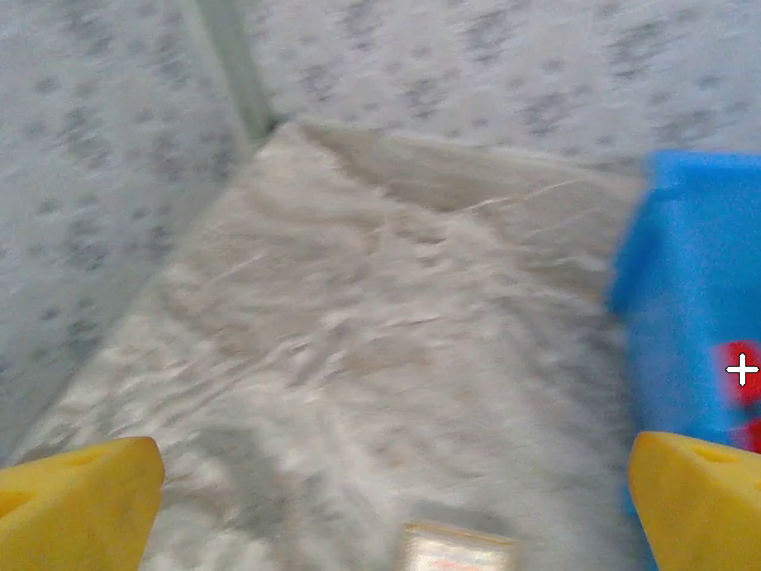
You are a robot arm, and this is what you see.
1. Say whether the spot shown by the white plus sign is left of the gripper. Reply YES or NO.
NO.
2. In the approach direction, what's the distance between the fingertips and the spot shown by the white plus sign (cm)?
17.1
